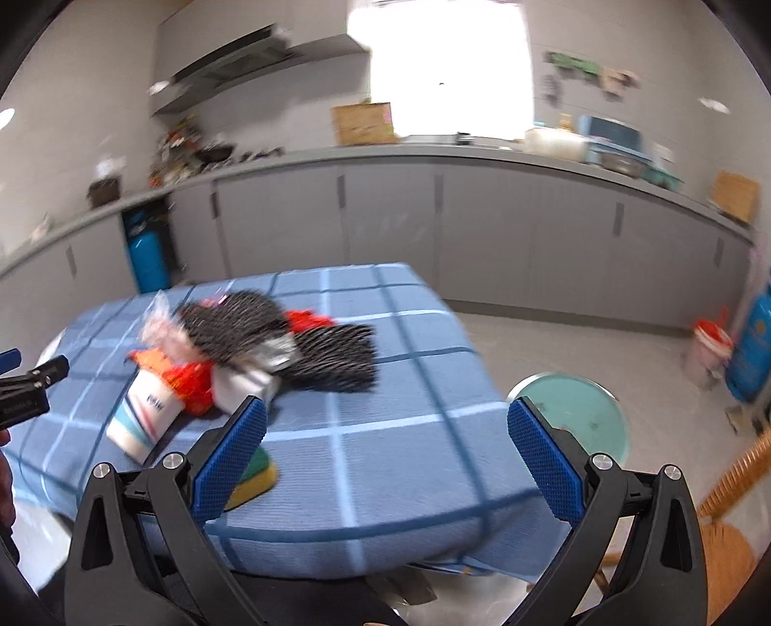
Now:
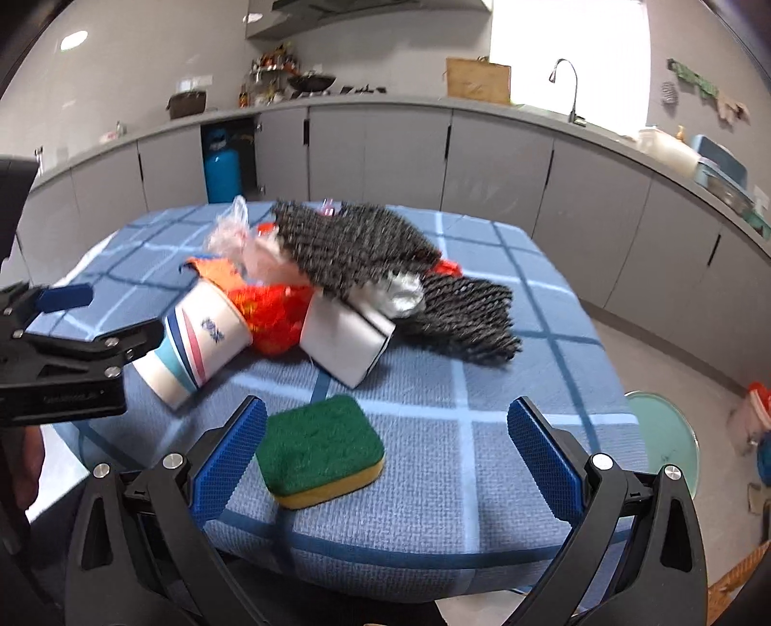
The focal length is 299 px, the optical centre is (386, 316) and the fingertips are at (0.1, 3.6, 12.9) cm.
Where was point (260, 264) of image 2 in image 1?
[177, 351]
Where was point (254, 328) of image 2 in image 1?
[183, 396]
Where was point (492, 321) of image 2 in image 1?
[357, 356]
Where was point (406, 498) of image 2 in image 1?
[298, 493]
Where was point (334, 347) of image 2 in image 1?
[234, 400]
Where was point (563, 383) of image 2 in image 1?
[423, 390]
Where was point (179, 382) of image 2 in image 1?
[141, 443]
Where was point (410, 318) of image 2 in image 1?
[287, 368]
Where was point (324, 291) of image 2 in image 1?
[218, 362]
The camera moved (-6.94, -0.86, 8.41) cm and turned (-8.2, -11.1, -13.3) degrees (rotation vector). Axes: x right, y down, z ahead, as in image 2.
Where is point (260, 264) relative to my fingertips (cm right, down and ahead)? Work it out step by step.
Match in image 1: (177, 351)
Lens distortion: too large to triangulate
Depth by eye ≈ 22.0 cm
Right of the camera ≈ -10.0 cm
Down from the camera ≈ -4.1 cm
From the fingertips = (right, down, depth) - fingertips = (-10.0, -4.1, 22.0) - (0.1, 3.6, 12.9) = (-10.1, -7.7, 9.1) cm
Would the fingertips close on that exact spot? no
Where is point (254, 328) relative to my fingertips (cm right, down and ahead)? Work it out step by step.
Match in image 1: (183, 396)
Lens distortion: too large to triangulate
Depth by eye ≈ 20.4 cm
Right of the camera ≈ -9.7 cm
Down from the camera ≈ 0.9 cm
From the fingertips = (right, down, depth) - fingertips = (-9.7, 0.9, 20.4) - (0.1, 3.6, 12.9) = (-9.8, -2.7, 7.5) cm
Would the fingertips close on that exact spot? no
